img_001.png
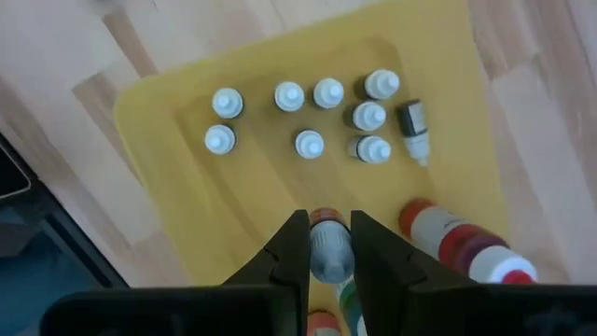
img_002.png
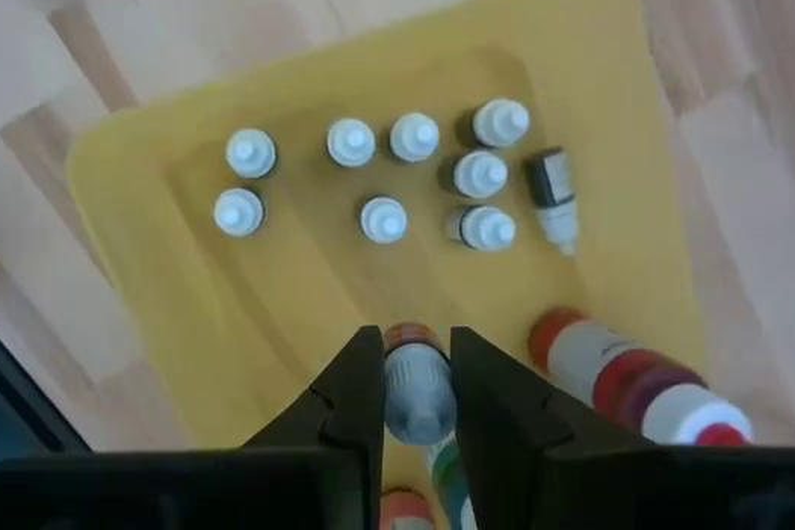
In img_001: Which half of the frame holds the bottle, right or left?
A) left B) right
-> B)
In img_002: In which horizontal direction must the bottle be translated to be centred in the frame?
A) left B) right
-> A)
